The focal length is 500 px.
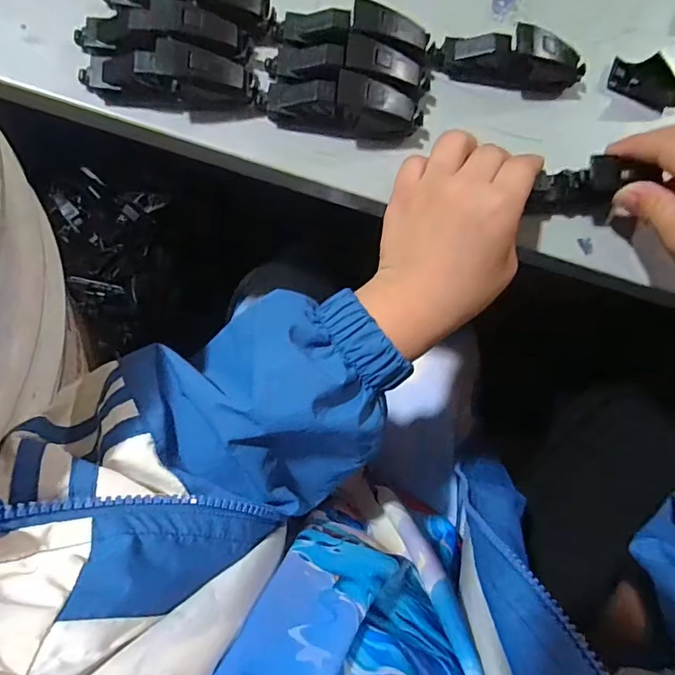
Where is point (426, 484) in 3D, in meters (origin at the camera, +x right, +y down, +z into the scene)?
(0.069, 0.115, 0.384)

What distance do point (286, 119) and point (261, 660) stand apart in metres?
0.231

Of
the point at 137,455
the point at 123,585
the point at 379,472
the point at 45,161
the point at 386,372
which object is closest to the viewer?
the point at 123,585

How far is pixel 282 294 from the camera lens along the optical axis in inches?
9.27

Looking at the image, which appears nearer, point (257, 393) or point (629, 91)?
point (257, 393)

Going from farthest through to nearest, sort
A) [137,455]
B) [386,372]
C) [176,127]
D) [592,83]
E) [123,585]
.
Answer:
[592,83]
[176,127]
[386,372]
[137,455]
[123,585]

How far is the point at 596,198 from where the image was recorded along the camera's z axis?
258mm

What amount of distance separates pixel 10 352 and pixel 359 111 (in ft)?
0.613

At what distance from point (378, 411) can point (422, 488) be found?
0.614ft

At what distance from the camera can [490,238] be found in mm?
214

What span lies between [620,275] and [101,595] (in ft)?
0.932

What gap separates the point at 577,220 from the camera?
0.273 metres

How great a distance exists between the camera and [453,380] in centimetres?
40.9

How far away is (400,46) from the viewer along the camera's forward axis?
0.251 metres

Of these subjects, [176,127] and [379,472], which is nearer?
[176,127]

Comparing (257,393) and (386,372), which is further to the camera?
(386,372)

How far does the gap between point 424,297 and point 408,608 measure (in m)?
0.140

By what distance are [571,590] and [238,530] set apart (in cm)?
33.7

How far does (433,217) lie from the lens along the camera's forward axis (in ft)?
0.719

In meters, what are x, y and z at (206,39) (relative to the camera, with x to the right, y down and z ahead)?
(-0.061, -0.138, 0.233)

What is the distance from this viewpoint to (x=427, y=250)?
0.219 meters

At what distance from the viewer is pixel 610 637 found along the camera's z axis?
27.9 centimetres

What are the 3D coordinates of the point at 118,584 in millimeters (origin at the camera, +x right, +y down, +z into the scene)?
(-67, 76, 146)
